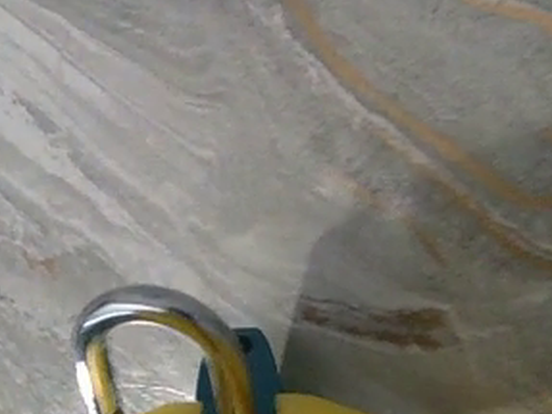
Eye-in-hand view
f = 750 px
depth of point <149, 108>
12 centimetres
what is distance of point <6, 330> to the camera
17 centimetres
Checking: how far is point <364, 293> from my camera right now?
10 centimetres
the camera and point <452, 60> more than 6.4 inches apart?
no
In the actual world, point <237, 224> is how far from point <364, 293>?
2 centimetres
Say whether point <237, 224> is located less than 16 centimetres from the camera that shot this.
yes
